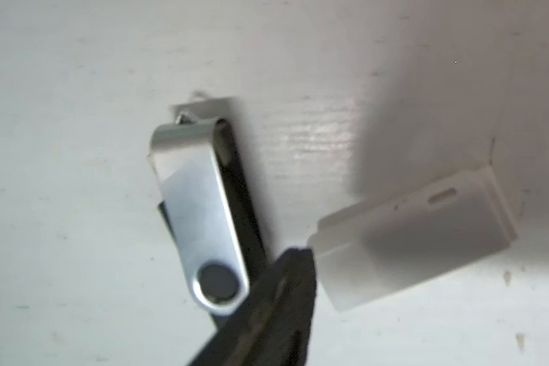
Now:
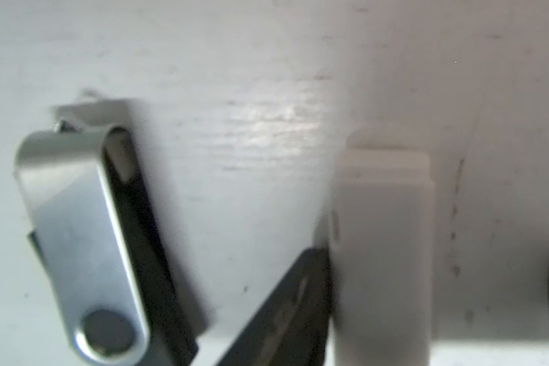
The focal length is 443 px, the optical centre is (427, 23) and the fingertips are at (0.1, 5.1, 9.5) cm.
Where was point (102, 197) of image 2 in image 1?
[213, 173]
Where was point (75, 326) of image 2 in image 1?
[193, 278]
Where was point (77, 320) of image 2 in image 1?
[195, 273]
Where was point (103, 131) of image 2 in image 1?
[212, 122]
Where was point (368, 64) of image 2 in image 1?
[412, 61]
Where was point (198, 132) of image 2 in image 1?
[281, 122]
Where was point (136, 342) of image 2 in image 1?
[240, 291]
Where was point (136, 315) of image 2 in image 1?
[239, 269]
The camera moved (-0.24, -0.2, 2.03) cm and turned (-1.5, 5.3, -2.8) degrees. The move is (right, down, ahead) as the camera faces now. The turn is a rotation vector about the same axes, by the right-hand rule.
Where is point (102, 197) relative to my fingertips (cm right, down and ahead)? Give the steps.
Match in image 1: (213, 173)
Lens distortion: small
Without the rotation = (213, 173) rotated by (1.5, -5.3, 2.8) degrees = (155, 156)
Disparity in x = 155 - 102 = 53 px
Pixels from centre = 155 - 427 = -272 px
Depth = (focal length * move right - pixels from centre * move ahead) / disparity = (443 * (-0.24) - (-272) * 2.03) / 53 = (-106.32 - (-552.16)) / 53 = 445.84 / 53 = 8.4 cm
Right of the camera ≈ -6.2 cm
Down from the camera ≈ 3.1 cm
Offset = (right, down, depth) - fingertips = (-6.2, 3.1, 8.4) - (0.1, 5.1, 9.5) = (-6.3, -2.0, -1.1) cm
Between the fingers? no
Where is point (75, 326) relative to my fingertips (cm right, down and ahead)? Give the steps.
Match in image 1: (193, 278)
Lens distortion: small
Without the rotation = (193, 278) rotated by (1.5, -5.3, 2.8) degrees = (129, 264)
Disparity in y = 264 - 326 = -62 px
Pixels from centre = 264 - 23 = 241 px
Depth = (focal length * move down - pixels from centre * move ahead) / disparity = (443 * (-0.2) - 241 * 2.03) / (-62) = (-88.6 - 489.23) / (-62) = -577.83 / (-62) = 9.3 cm
Right of the camera ≈ -7.4 cm
Down from the camera ≈ 6.0 cm
Offset = (right, down, depth) - fingertips = (-7.4, 6.0, 9.3) - (0.1, 5.1, 9.5) = (-7.5, 0.9, -0.2) cm
Between the fingers? no
